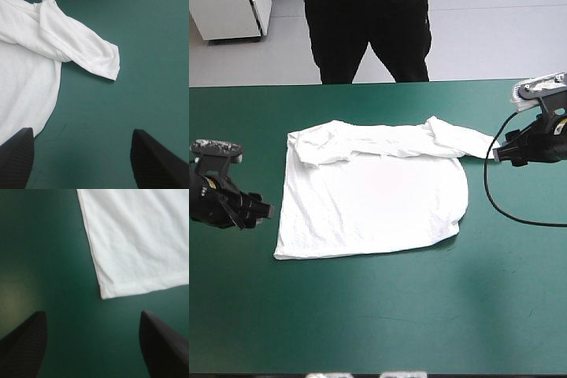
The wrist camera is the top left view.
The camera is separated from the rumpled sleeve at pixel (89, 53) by 0.375 meters.
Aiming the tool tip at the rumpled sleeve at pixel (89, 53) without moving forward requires 0.014 meters right and 0.001 meters up.
